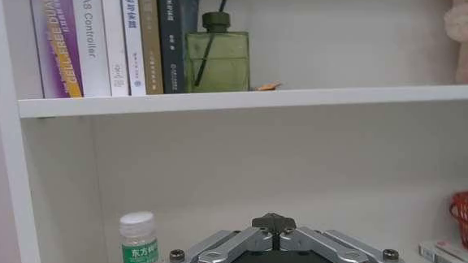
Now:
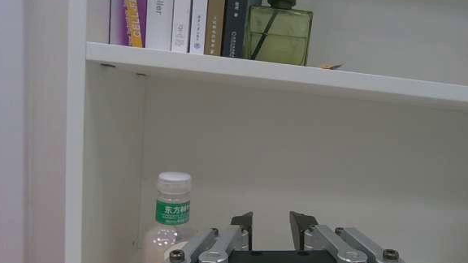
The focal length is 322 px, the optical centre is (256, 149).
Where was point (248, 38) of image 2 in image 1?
[188, 66]
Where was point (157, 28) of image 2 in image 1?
[93, 72]
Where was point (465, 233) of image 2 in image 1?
[421, 211]
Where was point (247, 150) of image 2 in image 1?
[207, 171]
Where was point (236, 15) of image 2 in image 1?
[172, 47]
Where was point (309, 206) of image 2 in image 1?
[276, 214]
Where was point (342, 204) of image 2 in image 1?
[307, 206]
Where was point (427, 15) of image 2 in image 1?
[356, 17]
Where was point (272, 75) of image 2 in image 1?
[218, 104]
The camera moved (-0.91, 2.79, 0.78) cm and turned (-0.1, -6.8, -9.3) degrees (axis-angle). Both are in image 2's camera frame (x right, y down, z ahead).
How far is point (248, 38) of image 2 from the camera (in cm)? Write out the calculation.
In image 1: (188, 66)
Lens distortion: small
Without the rotation = (188, 66) rotated by (0.1, 6.8, 9.3) degrees = (241, 60)
Disparity in y = 60 − 38 = 22 px
Pixels from centre = 60 − 149 = -89 px
Depth = (focal length × move down − pixels from centre × move ahead) / disparity = (322 × 2.79 − (-89) × 0.78) / 22 = (898.38 − (-69.42)) / 22 = 967.8 / 22 = 44.0 cm
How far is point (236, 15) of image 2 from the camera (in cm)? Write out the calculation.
In image 1: (172, 47)
Lens distortion: small
Without the rotation = (172, 47) rotated by (0.1, 6.8, 9.3) degrees = (229, 40)
Disparity in y = 40 − 15 = 25 px
Pixels from centre = 40 − 149 = -109 px
Depth = (focal length × move down − pixels from centre × move ahead) / disparity = (322 × 2.79 − (-109) × 0.78) / 25 = (898.38 − (-85.02)) / 25 = 983.4 / 25 = 39.3 cm
